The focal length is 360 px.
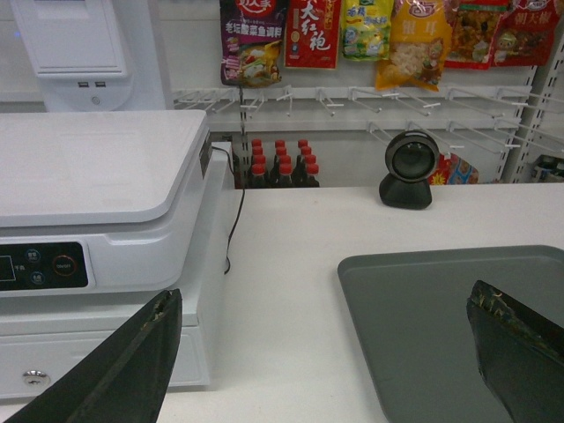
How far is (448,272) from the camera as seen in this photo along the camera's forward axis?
0.490 meters

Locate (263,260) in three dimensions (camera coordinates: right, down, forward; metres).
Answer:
(-0.039, 0.061, 0.520)

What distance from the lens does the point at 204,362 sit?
31.4 cm

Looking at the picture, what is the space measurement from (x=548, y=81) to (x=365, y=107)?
22.23 inches

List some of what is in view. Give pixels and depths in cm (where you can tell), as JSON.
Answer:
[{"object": "white register machine", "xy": [89, 175]}, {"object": "black cable", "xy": [237, 219]}, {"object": "checkout", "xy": [290, 265], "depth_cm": 51.0}]

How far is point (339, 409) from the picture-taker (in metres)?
0.325

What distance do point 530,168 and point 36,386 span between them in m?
1.412

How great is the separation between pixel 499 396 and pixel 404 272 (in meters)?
0.415

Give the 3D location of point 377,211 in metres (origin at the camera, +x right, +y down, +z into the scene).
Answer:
(0.158, -0.011, 0.647)

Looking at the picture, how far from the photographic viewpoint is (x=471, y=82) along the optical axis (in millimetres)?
1062

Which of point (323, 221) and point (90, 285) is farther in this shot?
point (323, 221)

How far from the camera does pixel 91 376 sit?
67 millimetres

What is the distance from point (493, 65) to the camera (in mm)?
1023

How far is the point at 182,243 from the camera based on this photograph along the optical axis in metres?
0.301

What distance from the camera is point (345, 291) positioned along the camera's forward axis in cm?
45.1

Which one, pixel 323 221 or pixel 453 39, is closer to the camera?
pixel 323 221

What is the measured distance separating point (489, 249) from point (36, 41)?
2.263 feet
